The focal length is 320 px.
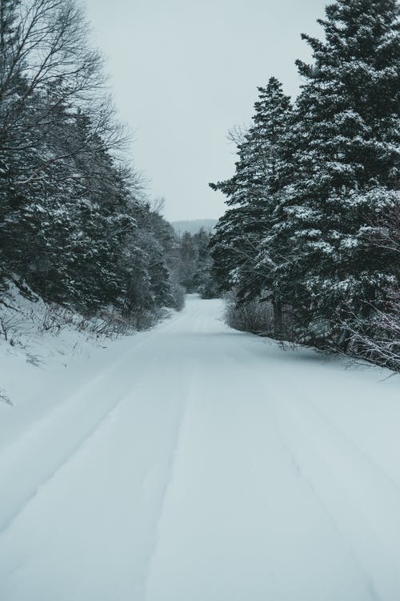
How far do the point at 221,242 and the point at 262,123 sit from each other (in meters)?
6.36

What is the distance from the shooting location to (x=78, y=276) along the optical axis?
40.5ft

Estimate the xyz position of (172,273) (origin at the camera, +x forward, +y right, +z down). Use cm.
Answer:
(4575, -390, -379)

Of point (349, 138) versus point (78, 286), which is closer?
point (349, 138)

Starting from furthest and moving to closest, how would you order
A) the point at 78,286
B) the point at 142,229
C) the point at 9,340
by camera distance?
1. the point at 142,229
2. the point at 78,286
3. the point at 9,340

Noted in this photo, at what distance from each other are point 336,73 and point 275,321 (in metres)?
11.0

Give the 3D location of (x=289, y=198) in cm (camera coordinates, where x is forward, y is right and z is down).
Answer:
(947, 261, -299)

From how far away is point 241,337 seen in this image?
55.5ft

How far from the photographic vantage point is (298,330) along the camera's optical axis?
31.4ft

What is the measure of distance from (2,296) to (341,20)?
12087mm

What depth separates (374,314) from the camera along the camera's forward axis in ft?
26.2

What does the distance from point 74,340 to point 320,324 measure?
23.3 ft

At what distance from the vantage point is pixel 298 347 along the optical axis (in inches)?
456

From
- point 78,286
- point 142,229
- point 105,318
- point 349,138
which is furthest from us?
point 142,229

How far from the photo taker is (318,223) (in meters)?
8.80

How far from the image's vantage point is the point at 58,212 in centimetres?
1012

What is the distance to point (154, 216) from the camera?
30766 millimetres

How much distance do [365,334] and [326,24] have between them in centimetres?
871

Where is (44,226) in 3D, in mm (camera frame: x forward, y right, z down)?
(9602, -4620, -2197)

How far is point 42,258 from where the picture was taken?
9.77 m

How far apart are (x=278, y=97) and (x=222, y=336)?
41.2 ft

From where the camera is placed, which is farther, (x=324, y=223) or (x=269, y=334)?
(x=269, y=334)
